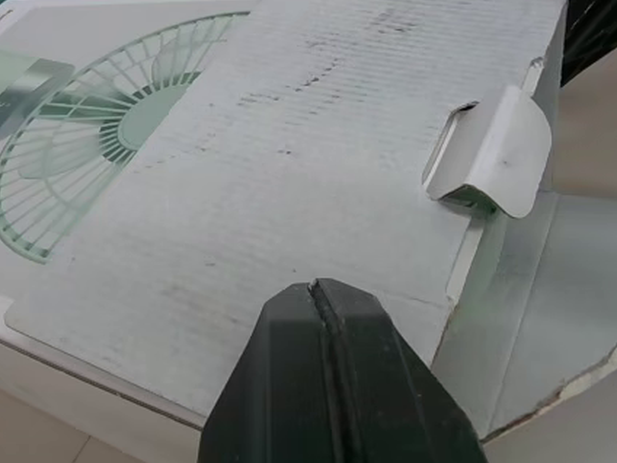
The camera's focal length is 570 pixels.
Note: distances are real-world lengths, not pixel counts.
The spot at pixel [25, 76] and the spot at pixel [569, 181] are 19.8 cm apart.
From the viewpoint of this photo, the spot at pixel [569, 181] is 21.6 cm away.
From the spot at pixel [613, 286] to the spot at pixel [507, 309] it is 3.3 cm.
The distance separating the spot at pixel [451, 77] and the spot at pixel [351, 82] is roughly 2.4 cm.
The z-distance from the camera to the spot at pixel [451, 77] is 13.5 cm.
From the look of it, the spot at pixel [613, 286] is 18.2 cm from the camera.
